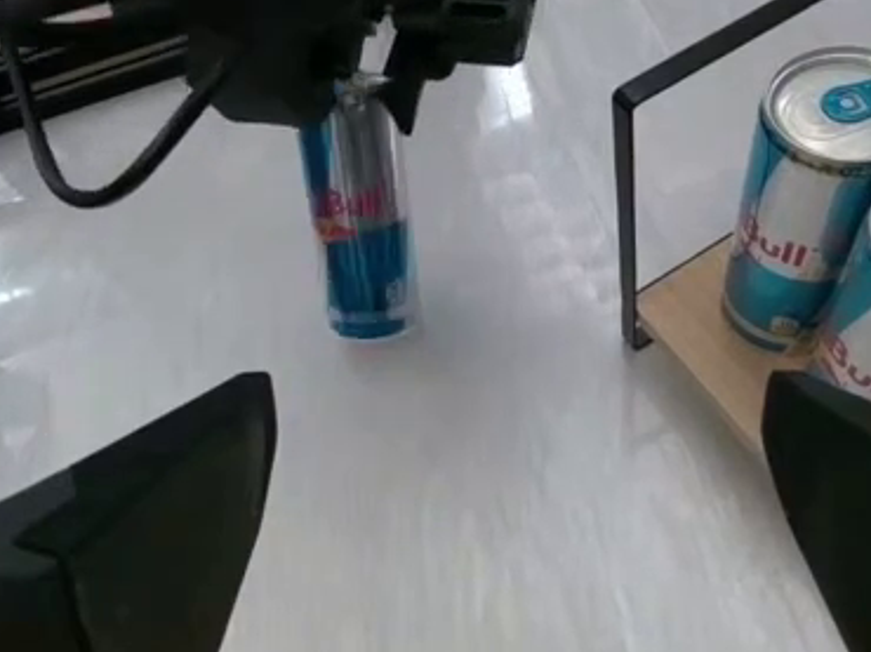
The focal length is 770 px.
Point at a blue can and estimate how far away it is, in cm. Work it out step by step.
Pixel: (349, 147)
Opposite edges: (314, 216), (402, 201)
Apparent size = √((402 - 314)² + (216 - 201)²) = 89 px
Actual size ≈ 4.4 cm
Depth = focal length · actual size / apparent size = 770 · 4.4 / 89 = 38.1 cm
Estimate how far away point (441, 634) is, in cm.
35.2
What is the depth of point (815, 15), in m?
0.507
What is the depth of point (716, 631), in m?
0.329
